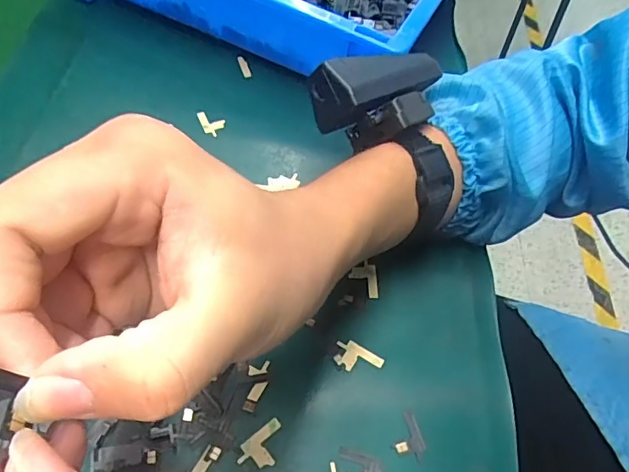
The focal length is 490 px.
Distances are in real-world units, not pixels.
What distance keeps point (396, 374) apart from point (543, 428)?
234 millimetres

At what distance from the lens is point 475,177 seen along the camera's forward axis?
274mm

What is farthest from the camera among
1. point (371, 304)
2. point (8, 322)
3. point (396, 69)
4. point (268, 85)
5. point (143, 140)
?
point (268, 85)

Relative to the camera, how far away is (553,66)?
1.007 ft

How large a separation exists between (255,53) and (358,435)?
287 mm

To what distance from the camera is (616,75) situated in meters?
0.293

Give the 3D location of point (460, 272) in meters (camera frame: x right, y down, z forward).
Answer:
(0.093, 0.023, 0.314)

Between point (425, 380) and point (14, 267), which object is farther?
point (425, 380)

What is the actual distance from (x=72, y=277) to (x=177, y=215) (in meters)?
0.046

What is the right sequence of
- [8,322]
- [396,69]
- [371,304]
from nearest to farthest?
[8,322]
[396,69]
[371,304]

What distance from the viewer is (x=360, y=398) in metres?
0.261

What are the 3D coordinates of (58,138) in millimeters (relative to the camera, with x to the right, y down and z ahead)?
(-180, -68, 343)

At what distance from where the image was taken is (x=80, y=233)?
13.3cm

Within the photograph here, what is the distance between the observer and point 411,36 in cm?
32.7

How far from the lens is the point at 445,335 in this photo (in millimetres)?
288

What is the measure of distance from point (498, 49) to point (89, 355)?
6.583 feet

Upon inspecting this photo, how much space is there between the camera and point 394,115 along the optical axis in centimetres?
24.7

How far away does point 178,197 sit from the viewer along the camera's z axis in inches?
5.75

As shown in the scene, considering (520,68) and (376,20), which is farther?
(376,20)

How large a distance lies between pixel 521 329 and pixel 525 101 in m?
0.227

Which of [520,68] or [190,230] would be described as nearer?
[190,230]

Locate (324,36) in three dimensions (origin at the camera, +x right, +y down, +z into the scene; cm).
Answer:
(0.7, -13.5, 33.5)

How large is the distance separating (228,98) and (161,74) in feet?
0.189
